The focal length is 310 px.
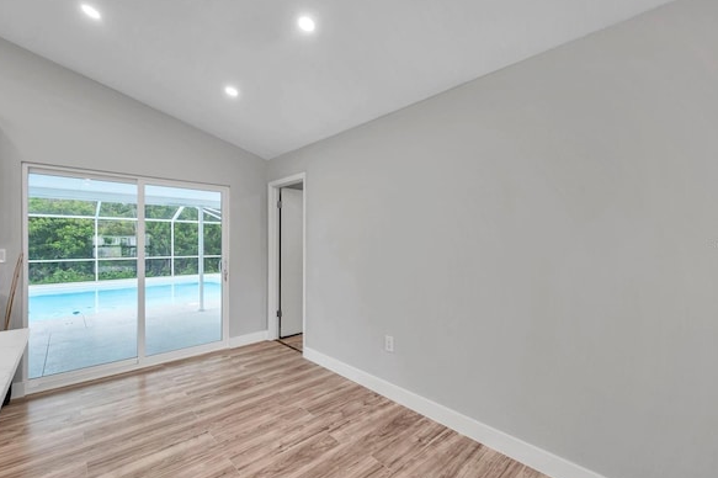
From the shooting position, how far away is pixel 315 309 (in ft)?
11.5

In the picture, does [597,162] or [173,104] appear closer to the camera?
[597,162]

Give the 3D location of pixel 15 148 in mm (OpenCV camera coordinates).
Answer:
(-2914, -766, 2675)

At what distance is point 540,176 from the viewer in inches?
73.0

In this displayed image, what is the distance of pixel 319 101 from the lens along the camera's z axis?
8.96 feet

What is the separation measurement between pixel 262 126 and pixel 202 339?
2598 mm

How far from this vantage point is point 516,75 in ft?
6.42

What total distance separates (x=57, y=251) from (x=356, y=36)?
3286 mm

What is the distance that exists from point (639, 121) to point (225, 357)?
4.01 metres

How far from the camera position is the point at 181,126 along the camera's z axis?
3548 mm

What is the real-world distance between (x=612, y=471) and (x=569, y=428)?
23 cm

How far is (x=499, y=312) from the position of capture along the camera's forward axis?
2.02 meters

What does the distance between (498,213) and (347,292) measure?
1.62 meters

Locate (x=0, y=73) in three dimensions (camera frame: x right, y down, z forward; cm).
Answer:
(-295, -136, 260)

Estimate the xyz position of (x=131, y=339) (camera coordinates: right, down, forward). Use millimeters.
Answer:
(-2449, 1080, 3359)

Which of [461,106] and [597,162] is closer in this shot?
[597,162]

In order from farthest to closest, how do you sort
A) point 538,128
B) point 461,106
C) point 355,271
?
point 355,271, point 461,106, point 538,128

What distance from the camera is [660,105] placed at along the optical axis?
1483 millimetres

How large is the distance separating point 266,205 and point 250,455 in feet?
9.62

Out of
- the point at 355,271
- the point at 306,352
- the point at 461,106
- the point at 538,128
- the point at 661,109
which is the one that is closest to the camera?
the point at 661,109

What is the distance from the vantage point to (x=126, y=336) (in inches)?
133

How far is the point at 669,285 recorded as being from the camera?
146cm
